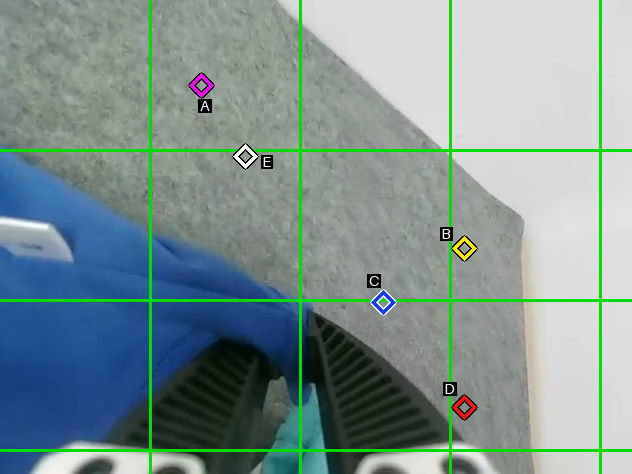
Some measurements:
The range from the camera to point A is 28.2 cm.
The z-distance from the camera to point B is 42.6 cm.
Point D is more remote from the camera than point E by 7.1 cm.
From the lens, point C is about 33.3 cm away.
